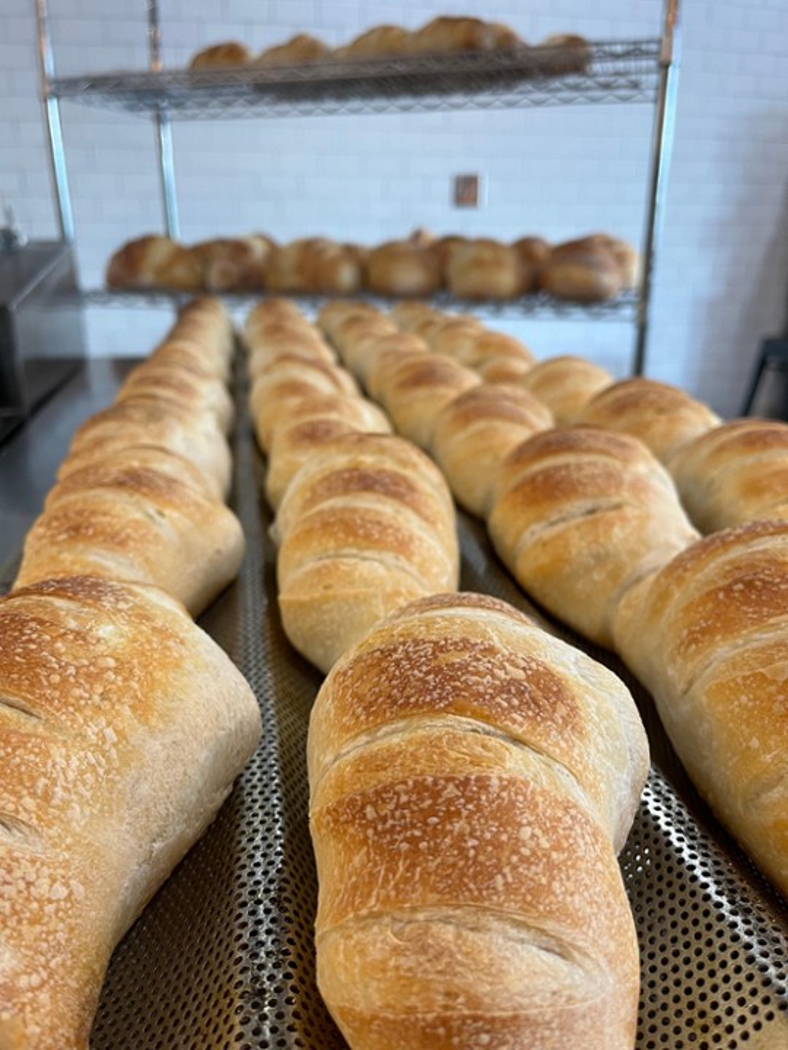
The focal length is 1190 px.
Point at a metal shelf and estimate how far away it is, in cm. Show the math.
Position in the image: (383, 83)
Opposite edges: (54, 96), (658, 70)
Apparent span = sqrt((658 - 54)^2 + (96 - 70)^2) = 605 px
Actual span: about 119.0 cm
Depth = focal length * actual span / apparent span = 1190 * 119.0 / 605 = 234.1 cm
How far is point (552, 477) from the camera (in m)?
1.35
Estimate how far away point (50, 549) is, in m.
1.18
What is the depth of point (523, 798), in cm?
81.8
